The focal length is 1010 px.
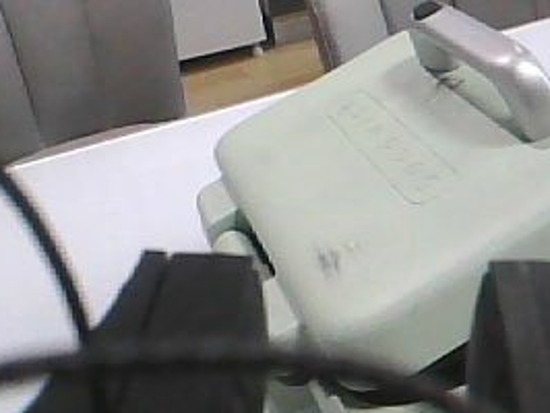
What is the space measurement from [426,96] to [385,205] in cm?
9.2

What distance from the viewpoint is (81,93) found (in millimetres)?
1782

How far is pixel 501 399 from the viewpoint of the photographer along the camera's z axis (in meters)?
0.10

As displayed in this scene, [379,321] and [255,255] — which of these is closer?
[379,321]

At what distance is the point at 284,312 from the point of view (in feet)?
1.53

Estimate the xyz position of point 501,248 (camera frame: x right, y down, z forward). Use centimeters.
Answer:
(9.4, 1.8, 41.9)

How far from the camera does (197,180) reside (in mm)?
818

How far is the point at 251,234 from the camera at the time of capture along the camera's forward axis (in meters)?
0.56

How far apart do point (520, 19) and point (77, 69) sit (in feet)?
2.51

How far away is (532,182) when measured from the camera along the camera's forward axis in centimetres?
43.7

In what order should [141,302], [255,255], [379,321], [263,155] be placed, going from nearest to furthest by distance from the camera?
[141,302] < [379,321] < [255,255] < [263,155]

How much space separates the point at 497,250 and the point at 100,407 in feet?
1.15

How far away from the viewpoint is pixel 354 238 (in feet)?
1.53

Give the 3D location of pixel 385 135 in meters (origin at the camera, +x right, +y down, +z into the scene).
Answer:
(0.058, -0.037, 0.527)

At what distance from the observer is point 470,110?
0.51m

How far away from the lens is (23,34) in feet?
5.68

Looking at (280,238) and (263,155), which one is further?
(263,155)

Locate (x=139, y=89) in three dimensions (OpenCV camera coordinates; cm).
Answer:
(-23.4, -20.3, 177.4)

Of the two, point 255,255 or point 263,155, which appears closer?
point 255,255

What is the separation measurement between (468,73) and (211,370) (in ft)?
1.54

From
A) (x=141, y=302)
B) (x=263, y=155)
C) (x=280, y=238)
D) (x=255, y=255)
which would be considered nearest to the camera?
(x=141, y=302)

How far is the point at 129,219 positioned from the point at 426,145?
1.098 feet
